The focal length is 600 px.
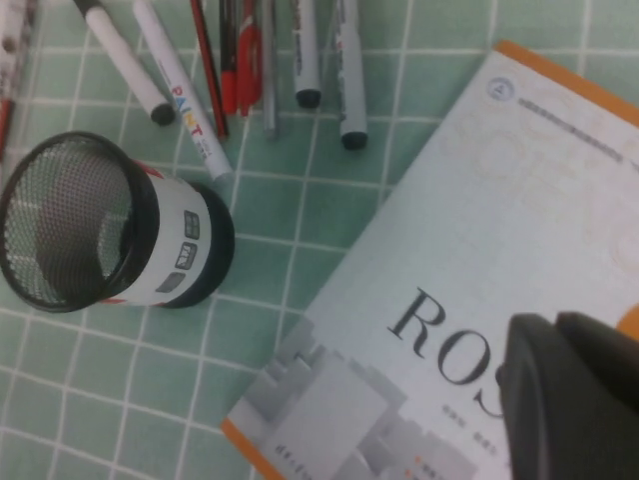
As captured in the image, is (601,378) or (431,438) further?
(431,438)

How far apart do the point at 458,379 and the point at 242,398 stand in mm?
126

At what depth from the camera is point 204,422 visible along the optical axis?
36.5cm

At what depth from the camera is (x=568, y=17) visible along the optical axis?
334 millimetres

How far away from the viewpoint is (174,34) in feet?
1.361

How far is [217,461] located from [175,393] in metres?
0.049

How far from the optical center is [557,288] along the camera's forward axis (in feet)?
0.983

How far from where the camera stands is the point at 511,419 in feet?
0.377

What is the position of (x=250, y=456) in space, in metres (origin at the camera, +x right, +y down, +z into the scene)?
(-0.035, 0.119, 0.344)

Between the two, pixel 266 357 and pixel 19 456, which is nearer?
pixel 266 357

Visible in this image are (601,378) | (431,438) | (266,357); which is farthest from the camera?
(266,357)

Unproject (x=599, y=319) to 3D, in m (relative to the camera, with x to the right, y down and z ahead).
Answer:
(0.137, 0.035, 0.290)

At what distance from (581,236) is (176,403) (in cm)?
25.1

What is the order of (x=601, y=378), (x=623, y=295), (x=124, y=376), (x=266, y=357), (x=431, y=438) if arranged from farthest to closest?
(x=124, y=376) → (x=266, y=357) → (x=431, y=438) → (x=623, y=295) → (x=601, y=378)

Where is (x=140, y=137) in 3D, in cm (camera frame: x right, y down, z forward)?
(-11.6, -7.4, 41.2)

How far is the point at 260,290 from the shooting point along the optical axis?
0.366 metres

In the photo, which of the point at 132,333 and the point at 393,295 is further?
the point at 132,333

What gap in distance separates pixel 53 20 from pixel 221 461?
0.349 m

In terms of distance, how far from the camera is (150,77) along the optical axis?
406mm

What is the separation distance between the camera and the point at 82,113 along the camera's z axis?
0.436m

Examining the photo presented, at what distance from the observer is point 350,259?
34.4cm

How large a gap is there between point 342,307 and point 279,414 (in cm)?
7.1

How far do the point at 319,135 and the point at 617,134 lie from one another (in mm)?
163
